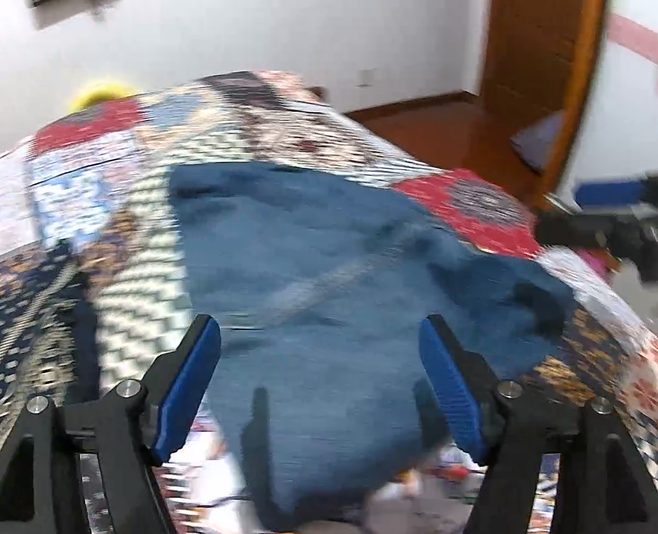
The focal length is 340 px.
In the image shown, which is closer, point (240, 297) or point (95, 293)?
point (240, 297)

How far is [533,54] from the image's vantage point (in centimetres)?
133.2

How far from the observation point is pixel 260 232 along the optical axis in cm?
23.7

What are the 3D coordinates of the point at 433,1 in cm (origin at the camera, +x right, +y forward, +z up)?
(58.4, 137.1, 141.8)

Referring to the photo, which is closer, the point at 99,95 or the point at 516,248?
the point at 516,248

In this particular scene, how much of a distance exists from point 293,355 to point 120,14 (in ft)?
4.465

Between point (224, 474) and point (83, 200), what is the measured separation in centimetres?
46.6

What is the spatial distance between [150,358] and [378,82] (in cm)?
178.2

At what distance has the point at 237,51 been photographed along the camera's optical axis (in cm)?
116.9

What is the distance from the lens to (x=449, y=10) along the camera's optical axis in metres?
1.447

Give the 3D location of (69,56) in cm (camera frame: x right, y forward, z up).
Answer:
(-97.3, 80.6, 75.1)

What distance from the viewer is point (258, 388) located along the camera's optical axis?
172 millimetres

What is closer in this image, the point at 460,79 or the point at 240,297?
the point at 240,297

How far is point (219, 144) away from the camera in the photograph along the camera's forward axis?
1.528 ft

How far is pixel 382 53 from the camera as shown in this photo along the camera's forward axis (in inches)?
59.00

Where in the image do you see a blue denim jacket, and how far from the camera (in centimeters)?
[320,297], 21.3 centimeters

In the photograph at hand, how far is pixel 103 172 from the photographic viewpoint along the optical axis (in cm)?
45.9

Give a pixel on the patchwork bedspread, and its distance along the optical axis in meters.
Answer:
(264, 124), 0.545 meters

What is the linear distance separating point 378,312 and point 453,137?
168.0 centimetres
